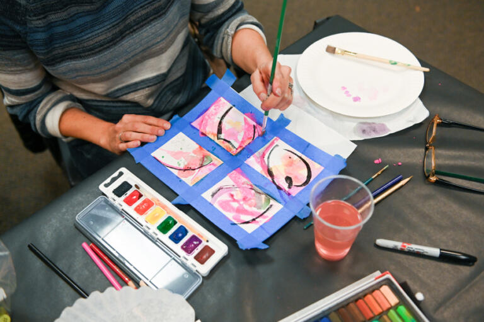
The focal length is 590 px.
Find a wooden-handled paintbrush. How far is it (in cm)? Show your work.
Position in the image: (372, 58)
Opposite edges: (326, 48), (429, 70)
Size in the image = sqrt((429 - 326)**2 + (70 - 48)**2) = 105 px
Real size ~ 18.2 cm
Distance = focal length * real size / size in the image = 590 * 18.2 / 105 = 102.3 cm
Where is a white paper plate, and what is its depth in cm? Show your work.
Position in the image: (359, 76)
Opposite edges: (296, 69), (422, 84)
Size in the image = sqrt((422 - 296)**2 + (84 - 69)**2) = 127 px
Real size ~ 21.2 cm
Distance = focal length * real size / size in the image = 590 * 21.2 / 127 = 98.5 cm
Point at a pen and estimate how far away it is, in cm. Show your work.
Position in the image: (428, 251)
Opposite edges: (375, 241), (476, 260)
Size in the image = sqrt((476 - 375)**2 + (260 - 241)**2) = 103 px
Real size ~ 14.2 cm
Distance = focal length * real size / size in the image = 590 * 14.2 / 103 = 81.3 cm
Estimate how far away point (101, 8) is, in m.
0.936
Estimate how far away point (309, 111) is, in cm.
97.3
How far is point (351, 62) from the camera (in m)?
1.018
